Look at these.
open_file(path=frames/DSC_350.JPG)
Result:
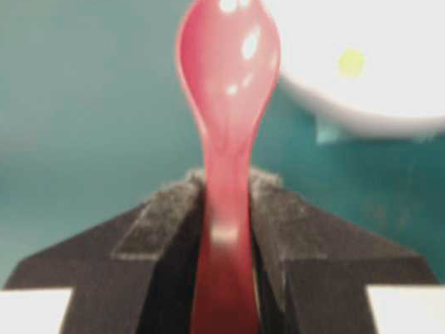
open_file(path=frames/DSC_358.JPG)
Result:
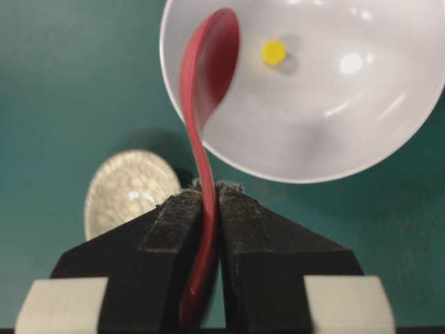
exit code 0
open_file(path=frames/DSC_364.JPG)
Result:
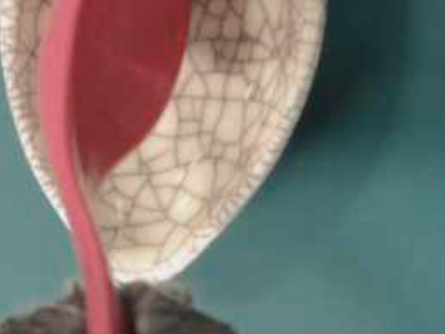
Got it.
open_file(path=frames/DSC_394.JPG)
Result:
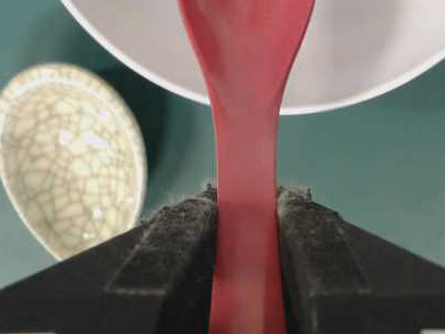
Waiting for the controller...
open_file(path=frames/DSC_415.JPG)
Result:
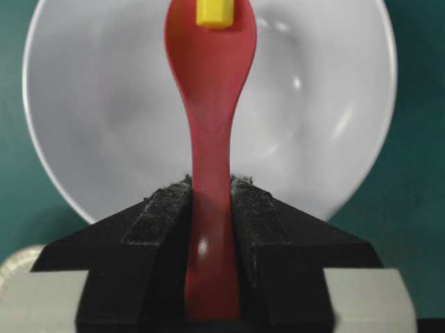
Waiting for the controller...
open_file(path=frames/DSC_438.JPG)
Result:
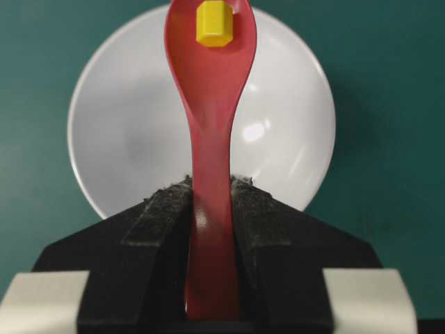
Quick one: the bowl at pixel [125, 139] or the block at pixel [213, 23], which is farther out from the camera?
the bowl
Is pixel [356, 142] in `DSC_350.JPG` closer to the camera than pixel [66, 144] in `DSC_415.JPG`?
no
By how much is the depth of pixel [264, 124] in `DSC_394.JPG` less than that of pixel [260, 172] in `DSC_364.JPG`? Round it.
2 inches
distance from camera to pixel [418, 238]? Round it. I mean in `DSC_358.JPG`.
11 inches
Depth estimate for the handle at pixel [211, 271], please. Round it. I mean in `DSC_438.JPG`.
6 inches
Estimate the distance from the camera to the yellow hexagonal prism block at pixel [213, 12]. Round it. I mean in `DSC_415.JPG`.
6 inches
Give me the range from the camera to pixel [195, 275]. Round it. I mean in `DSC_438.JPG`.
6 inches
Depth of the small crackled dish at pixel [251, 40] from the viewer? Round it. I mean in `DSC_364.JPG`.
9 inches
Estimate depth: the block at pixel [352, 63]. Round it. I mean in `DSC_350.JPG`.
12 inches
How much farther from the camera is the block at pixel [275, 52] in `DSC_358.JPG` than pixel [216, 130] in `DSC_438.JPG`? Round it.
5 inches
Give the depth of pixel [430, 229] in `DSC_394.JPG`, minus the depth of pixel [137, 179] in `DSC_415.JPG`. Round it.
2 inches
